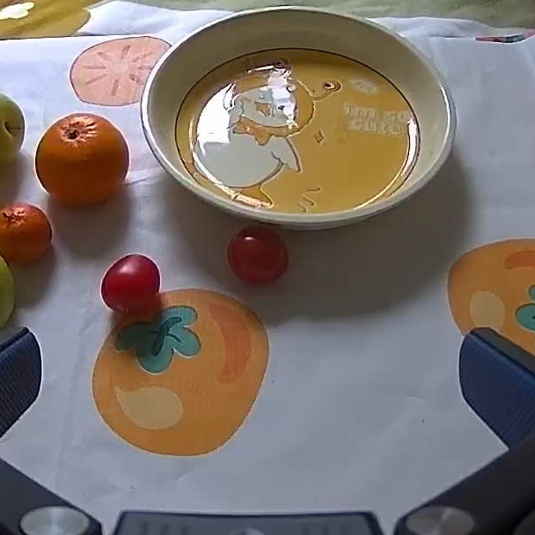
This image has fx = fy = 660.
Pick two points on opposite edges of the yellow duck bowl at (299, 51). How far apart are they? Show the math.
Real span ≈ 19.4 cm
Edge pixels: (143, 101), (449, 135)
Span in the image = √((449 - 143)² + (135 - 101)²) = 308 px
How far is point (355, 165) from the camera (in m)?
0.409
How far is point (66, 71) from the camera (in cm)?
48.5
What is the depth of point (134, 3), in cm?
81.6
